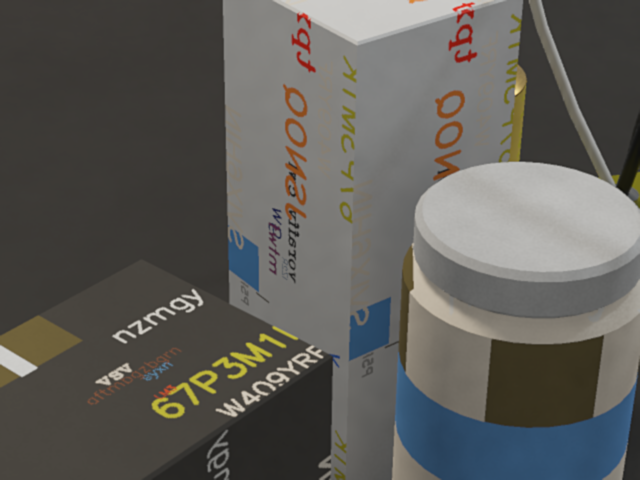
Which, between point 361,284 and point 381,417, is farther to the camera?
point 381,417

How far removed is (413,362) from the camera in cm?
43.7

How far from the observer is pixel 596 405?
42.5 cm

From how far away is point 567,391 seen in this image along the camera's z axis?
418 millimetres

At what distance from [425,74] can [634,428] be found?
19.9 centimetres

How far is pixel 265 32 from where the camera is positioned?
47.7 cm

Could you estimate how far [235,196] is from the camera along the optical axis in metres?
0.525

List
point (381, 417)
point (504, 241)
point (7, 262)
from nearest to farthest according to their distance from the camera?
point (504, 241) < point (381, 417) < point (7, 262)

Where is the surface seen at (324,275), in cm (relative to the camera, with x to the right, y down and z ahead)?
(0.1, 1.2, 49.4)

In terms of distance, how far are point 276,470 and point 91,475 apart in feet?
0.172

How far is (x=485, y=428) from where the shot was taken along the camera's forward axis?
1.397 ft

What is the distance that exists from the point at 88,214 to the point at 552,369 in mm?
362

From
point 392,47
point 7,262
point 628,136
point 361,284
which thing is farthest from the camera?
point 628,136

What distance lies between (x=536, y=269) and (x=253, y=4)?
0.136m

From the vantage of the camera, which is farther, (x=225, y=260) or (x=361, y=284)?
(x=225, y=260)

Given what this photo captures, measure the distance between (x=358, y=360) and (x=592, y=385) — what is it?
0.336 feet

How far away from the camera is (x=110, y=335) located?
1.162 ft

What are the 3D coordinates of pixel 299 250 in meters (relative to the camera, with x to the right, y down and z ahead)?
(-0.007, 0.003, 0.501)

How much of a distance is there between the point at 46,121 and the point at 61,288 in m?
0.167

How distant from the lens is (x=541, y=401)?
418 millimetres

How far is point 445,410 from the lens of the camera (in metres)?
0.431

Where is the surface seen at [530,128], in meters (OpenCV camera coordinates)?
(0.113, -0.060, 0.809)

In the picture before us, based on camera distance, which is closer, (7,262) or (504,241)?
(504,241)
